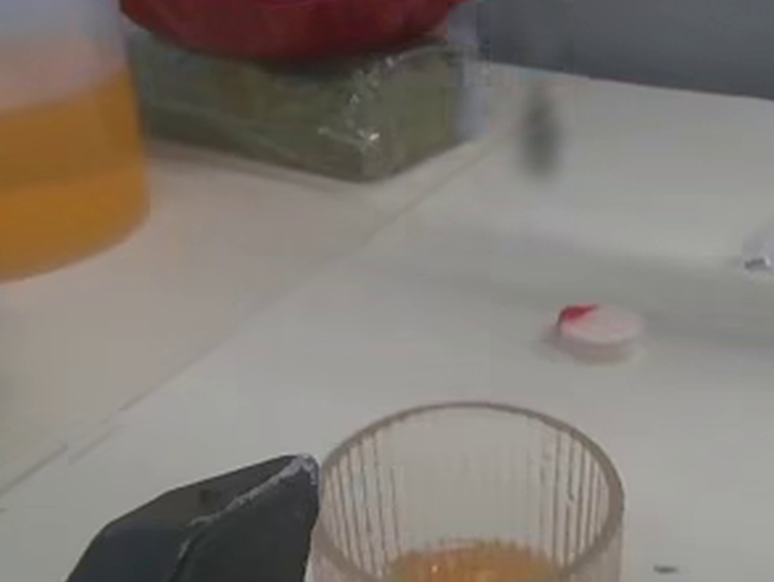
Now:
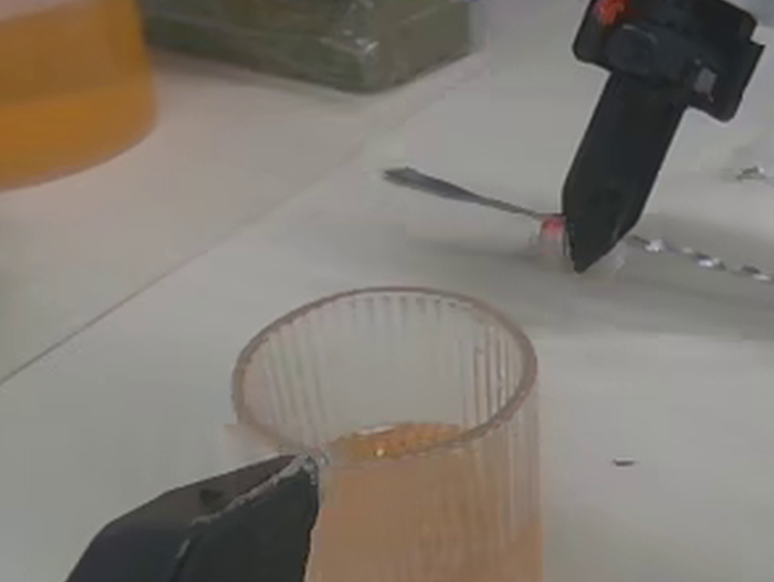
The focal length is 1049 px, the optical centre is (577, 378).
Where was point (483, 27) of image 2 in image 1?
[477, 116]
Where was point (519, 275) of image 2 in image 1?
[538, 368]
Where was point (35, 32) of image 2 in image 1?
[35, 124]
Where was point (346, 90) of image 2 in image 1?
[343, 179]
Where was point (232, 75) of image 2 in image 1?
[226, 163]
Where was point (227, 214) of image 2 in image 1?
[232, 308]
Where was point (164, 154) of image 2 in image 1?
[161, 245]
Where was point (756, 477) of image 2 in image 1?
out of view
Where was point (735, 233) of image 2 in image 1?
[751, 324]
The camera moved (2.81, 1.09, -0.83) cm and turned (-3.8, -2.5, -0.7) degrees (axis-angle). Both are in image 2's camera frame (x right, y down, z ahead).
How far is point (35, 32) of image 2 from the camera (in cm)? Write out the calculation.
In image 1: (35, 124)
Lens distortion: too large to triangulate
Depth ≈ 48.3 cm
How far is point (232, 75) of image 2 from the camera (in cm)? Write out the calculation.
In image 1: (226, 163)
Lens distortion: small
Without the rotation = (226, 163) rotated by (3.8, 2.5, 0.7) degrees = (274, 89)
Parallax in x = 274 − 232 = 42 px
Pixels from centre = 274 − 577 = -303 px
Depth = (focal length × move right − pixels from centre × move ahead) / parallax = (1049 × 2.81 − (-303) × (-0.83)) / 42 = (2947.69 − 251.49) / 42 = 2696.2 / 42 = 64.2 cm
